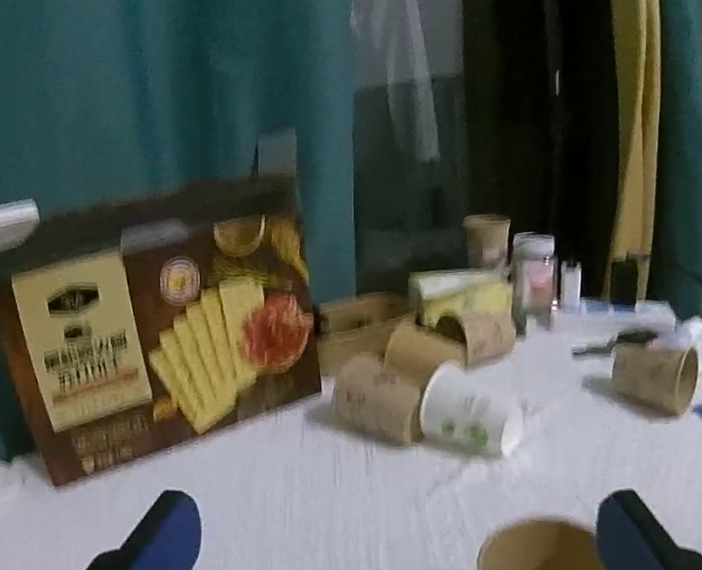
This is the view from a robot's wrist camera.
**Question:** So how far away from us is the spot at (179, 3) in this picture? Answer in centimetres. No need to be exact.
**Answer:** Roughly 54 centimetres.

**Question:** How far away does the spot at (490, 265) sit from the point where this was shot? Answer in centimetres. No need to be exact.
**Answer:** Depth: 78 centimetres.

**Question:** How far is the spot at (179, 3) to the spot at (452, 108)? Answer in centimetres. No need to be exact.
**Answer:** About 102 centimetres apart.

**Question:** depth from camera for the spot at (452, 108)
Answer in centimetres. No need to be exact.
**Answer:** Around 142 centimetres.

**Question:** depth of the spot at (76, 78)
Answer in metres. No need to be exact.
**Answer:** It's roughly 0.49 metres from the lens.

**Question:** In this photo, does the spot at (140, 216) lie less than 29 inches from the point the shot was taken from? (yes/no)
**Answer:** Yes.

